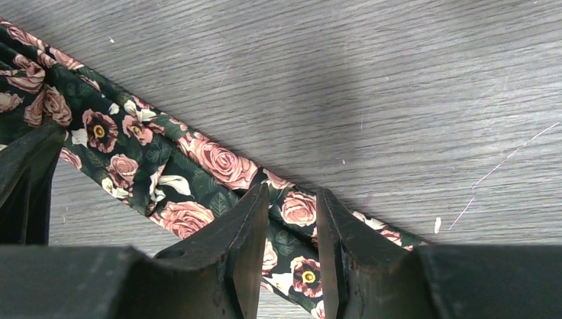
The depth of pixel x=288, y=121 is 15.8 centimeters.
Looking through the camera, pixel x=478, y=230 is about 15.0 centimeters away.
The range from the camera to pixel x=453, y=269 is 3.2 centimeters.
The distance separating pixel x=83, y=190 and pixel x=298, y=299 is roughly 15.1 centimeters.
Of pixel x=382, y=187 and pixel x=83, y=190, the more distant from the viewpoint is pixel x=83, y=190.
Pixel x=298, y=299 has a depth from the camera of 17.7 centimeters.
The depth at pixel x=375, y=174 is 15.5 centimeters.
From pixel x=375, y=174 to pixel x=478, y=230 it is 5.5 centimeters.
